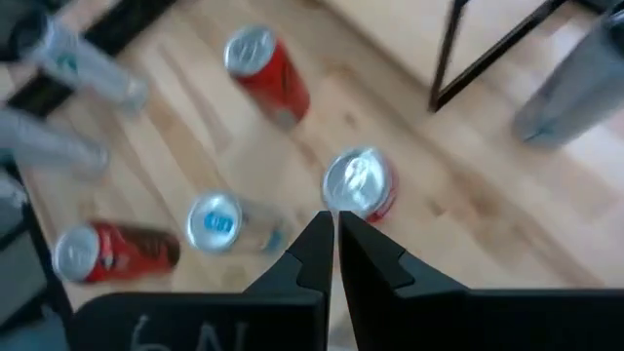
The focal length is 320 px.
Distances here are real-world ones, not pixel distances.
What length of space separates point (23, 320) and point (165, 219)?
248 mm

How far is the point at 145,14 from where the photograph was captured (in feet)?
1.698

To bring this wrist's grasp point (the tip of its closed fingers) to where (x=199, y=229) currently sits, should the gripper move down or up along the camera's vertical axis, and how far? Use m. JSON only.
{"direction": "down", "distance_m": 0.028}

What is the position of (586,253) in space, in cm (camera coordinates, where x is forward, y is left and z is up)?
(30.0, -26.4, -7.7)

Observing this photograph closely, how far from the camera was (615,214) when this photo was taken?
0.990 feet

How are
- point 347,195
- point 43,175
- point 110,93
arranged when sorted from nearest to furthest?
point 347,195, point 110,93, point 43,175

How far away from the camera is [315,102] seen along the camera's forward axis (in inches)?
16.27

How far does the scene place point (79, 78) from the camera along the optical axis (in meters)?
0.391

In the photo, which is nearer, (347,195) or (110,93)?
(347,195)

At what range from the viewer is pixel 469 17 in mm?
341

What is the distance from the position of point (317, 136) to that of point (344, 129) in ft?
0.116

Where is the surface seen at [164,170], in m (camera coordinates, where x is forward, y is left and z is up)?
(0.446, 0.206, 0.005)

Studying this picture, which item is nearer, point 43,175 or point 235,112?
point 235,112

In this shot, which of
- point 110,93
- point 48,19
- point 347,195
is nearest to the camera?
point 347,195

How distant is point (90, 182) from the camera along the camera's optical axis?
472 mm

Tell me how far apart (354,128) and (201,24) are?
0.307m

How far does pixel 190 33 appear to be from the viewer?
0.498 m

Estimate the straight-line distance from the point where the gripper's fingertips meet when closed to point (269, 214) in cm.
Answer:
22.6

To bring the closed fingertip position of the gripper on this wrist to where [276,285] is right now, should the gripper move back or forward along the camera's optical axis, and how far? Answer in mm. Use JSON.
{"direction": "back", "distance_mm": 49}

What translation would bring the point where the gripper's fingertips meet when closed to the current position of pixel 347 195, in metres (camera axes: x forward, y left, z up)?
(0.139, -0.018, 0.001)

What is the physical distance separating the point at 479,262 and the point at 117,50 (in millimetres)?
610

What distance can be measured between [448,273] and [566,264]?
0.357ft

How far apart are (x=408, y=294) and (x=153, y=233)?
374 mm

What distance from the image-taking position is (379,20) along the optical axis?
1.208ft

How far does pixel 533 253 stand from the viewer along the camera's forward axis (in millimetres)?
311

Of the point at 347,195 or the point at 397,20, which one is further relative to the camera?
the point at 397,20

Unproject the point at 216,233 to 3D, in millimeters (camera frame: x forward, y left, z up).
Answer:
(256, 76, -48)
